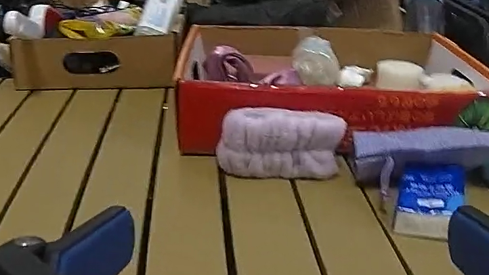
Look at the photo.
Which object, the brown cardboard box seen at (143,61) or the orange-edged cardboard box seen at (202,103), has more distance to the camera?
=> brown cardboard box
Please report the distance between the lens and the pink sponge block. Give it in cm. Digits only.
=> 40.1
how wide would u say the pink sponge block is
Give it in cm. Digits only.
=> 5.8
The pink sponge block — how long is it, in cm? Digits only.
=> 9.6
dist the orange-edged cardboard box seen at (202,103) to the pink sponge block seen at (263,143), in cm? Digits only.
=> 7.1
